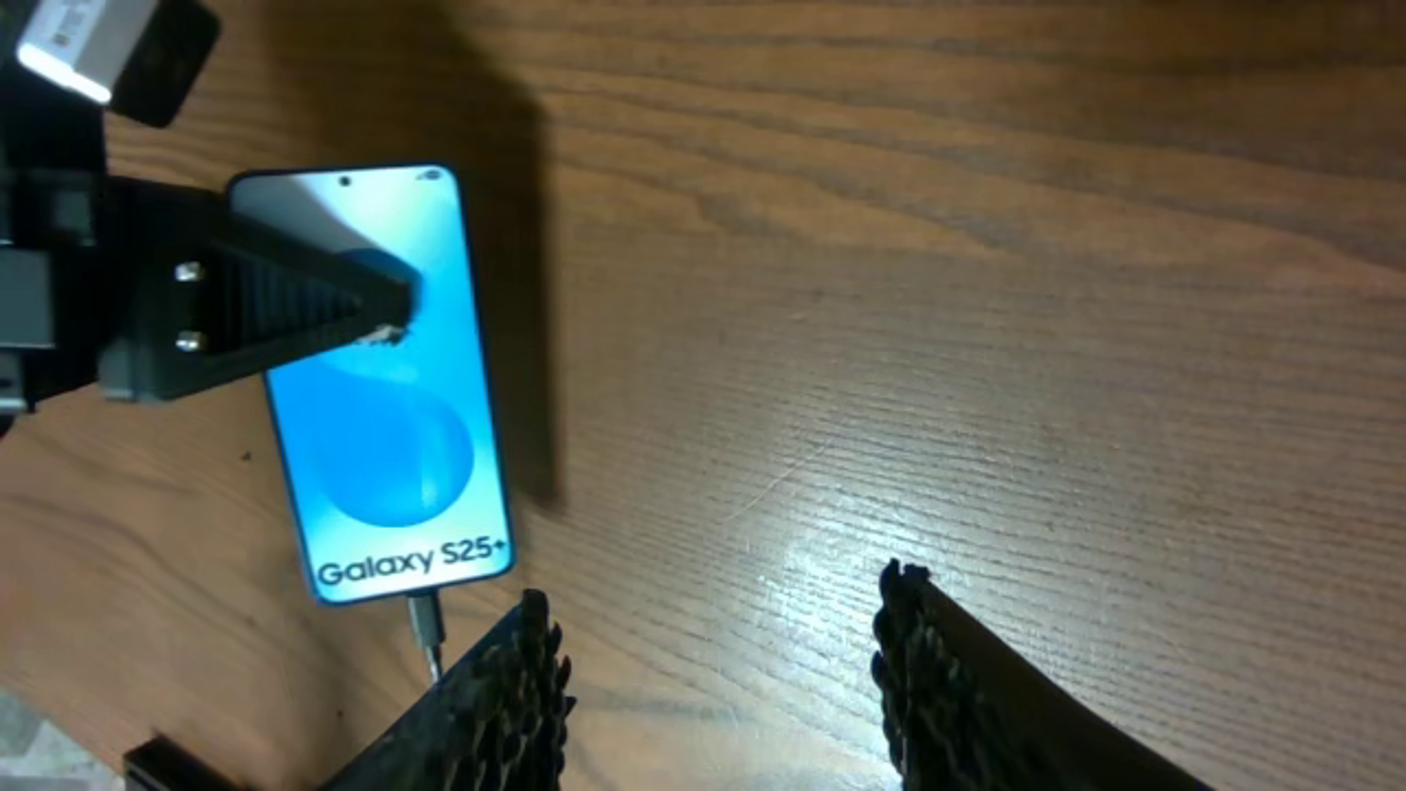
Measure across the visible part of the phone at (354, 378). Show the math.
True span: about 7.2 cm
Endpoints: (269, 394), (481, 355)
Span in the image = sqrt((481 - 269)^2 + (394 - 355)^2) = 216 px
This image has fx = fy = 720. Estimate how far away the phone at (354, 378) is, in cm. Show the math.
Depth = focal length * true span / span in the image = 720 * 7.2 / 216 = 24.0 cm
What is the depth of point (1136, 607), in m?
0.20
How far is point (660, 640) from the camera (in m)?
0.28
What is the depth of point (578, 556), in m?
0.30
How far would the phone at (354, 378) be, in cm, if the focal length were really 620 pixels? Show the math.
Depth = focal length * true span / span in the image = 620 * 7.2 / 216 = 20.7 cm
